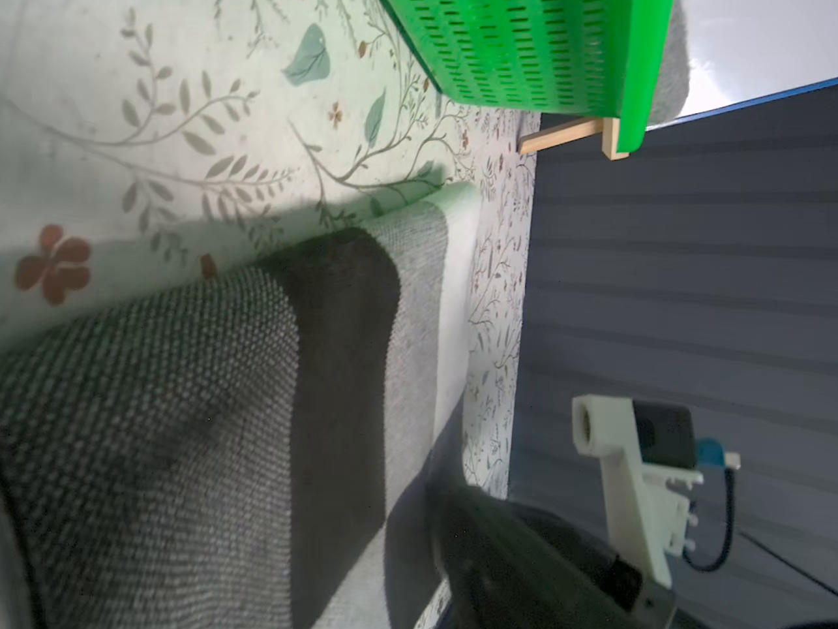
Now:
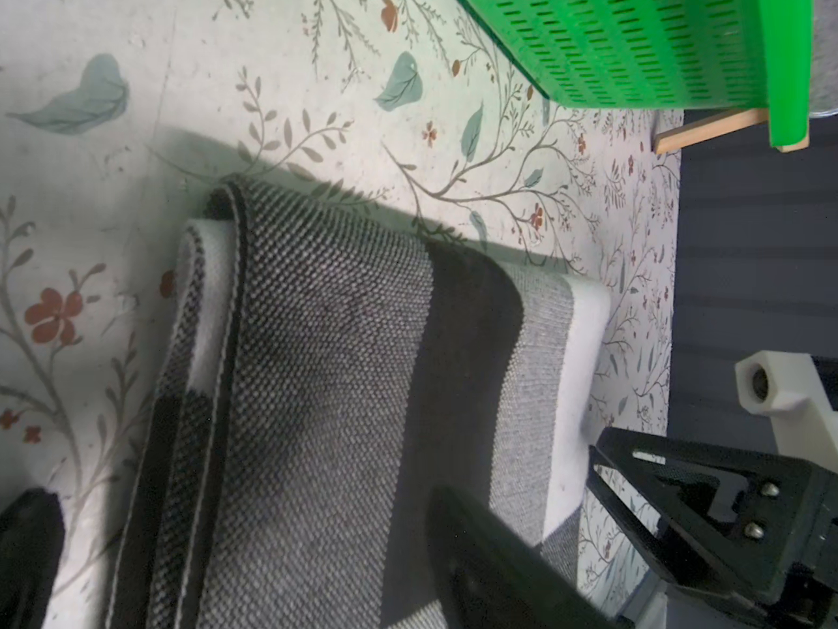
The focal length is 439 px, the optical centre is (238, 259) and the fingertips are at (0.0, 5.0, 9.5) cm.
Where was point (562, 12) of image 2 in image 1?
[462, 3]
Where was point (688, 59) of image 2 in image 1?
[562, 65]
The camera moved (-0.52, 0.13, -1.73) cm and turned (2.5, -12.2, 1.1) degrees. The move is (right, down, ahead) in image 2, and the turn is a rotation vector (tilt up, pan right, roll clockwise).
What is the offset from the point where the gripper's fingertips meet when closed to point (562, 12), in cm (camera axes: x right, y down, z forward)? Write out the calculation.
Match in image 1: (462, 3)
Lens distortion: small
With the camera's turn undone = (462, 3) rotated by (-2.5, 12.2, -1.1) degrees = (582, -12)
Disparity in y = -12 − 12 = -24 px
Pixels from centre = -12 − 259 = -271 px
Depth = (focal length × move down − pixels from centre × move ahead) ÷ disparity = (439 × 0.13 − (-271) × (-1.73)) ÷ (-24) = (57.07 − 468.83) ÷ (-24) = -411.76 ÷ (-24) = 17.2 cm
Right of the camera ≈ 12.7 cm
Down from the camera ≈ -9.1 cm
From the fingertips = (right, down, depth) − fingertips = (12.7, -9.1, 17.2) − (0.0, 5.0, 9.5) = (12.7, -14.1, 7.7) cm
Between the fingers? no
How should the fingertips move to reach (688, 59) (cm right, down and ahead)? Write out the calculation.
Match in image 1: (562, 65)
Lens distortion: small
With the camera's turn undone = (562, 65) rotated by (-2.5, 12.2, -1.1) degrees = (722, 41)
Disparity in x = 722 − 688 = 34 px
Pixels from centre = 722 − 238 = 484 px
Depth = (focal length × move right − pixels from centre × move ahead) ÷ disparity = (439 × (-0.52) − 484 × (-1.73)) ÷ 34 = (-228.28 − (-837.32)) ÷ 34 = 609.04 ÷ 34 = 17.9 cm
Right of the camera ≈ 18.4 cm
Down from the camera ≈ -7.7 cm
From the fingertips = (right, down, depth) − fingertips = (18.4, -7.7, 17.9) − (0.0, 5.0, 9.5) = (18.4, -12.7, 8.4) cm
Between the fingers? no
